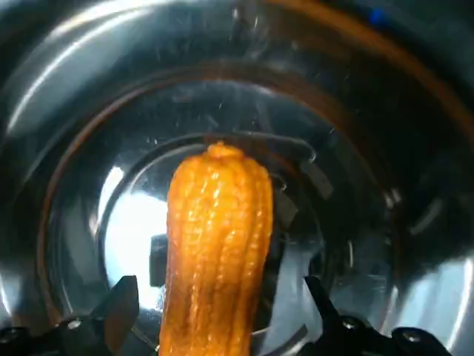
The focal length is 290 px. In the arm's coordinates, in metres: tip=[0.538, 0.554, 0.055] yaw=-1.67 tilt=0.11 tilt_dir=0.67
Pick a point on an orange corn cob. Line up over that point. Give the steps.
Orange corn cob: at (216, 239)
Spot straight below the gripper: (222, 279)
Offset right in the picture ≈ 0.002 m
Offset up in the picture ≈ 0.028 m
Picture right, in the arm's axes = (cos(yaw), sin(yaw)) = (cos(-1.67), sin(-1.67)) = (-0.099, -0.995)
Picture up, in the arm's axes = (-sin(yaw), cos(yaw)) = (0.995, -0.099)
Move = offset right × picture right + offset up × picture up = 0.002 × (-0.099, -0.995) + 0.028 × (0.995, -0.099) = (0.028, -0.005) m
Target = tip + move = (0.538, 0.554) + (0.028, -0.005) = (0.566, 0.549) m
Length of the move = √(0.028² + (-0.005)²) = 0.028 m
Already lined up (within 0.02 m)? 0.028 ≥ 0.02, so no
